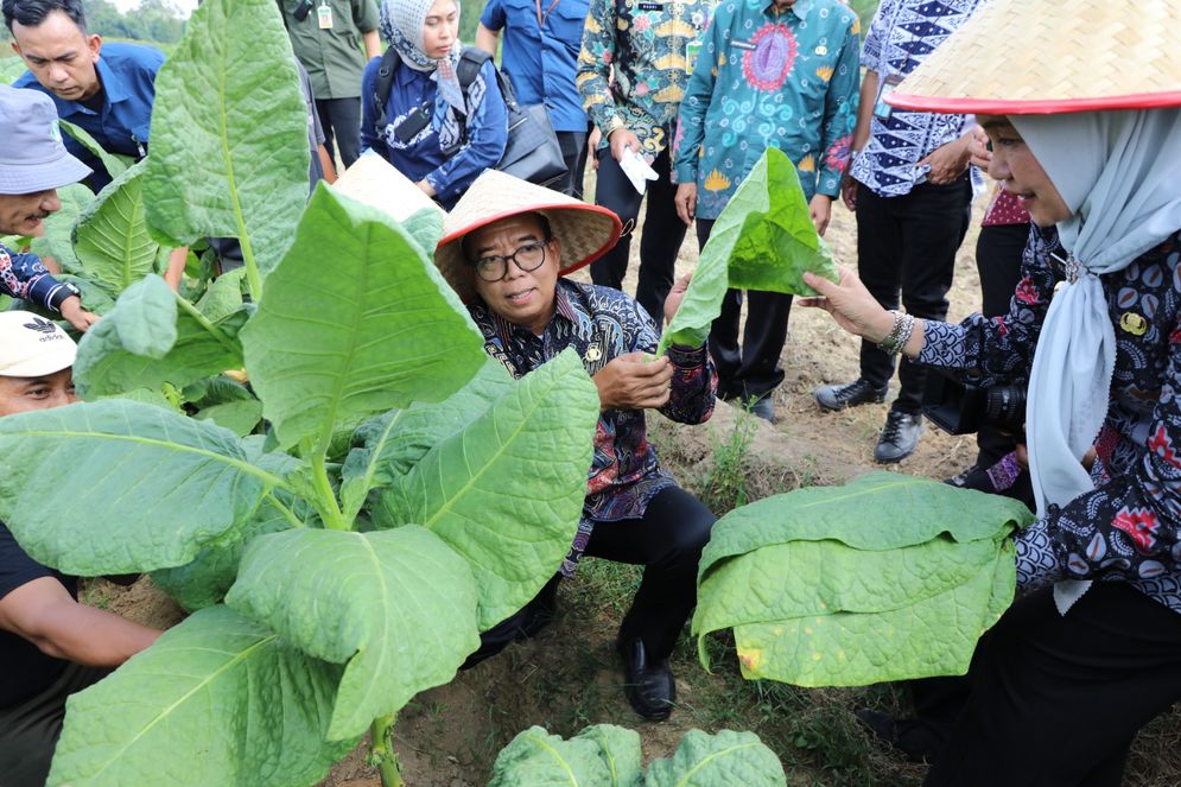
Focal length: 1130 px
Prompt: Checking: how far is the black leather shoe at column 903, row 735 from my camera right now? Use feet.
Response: 7.5 feet

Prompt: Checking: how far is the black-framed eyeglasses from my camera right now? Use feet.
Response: 6.9 feet

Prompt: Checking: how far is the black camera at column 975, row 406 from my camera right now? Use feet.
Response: 6.7 feet

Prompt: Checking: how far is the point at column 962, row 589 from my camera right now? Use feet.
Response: 5.1 feet

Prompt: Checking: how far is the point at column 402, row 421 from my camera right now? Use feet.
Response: 5.2 feet

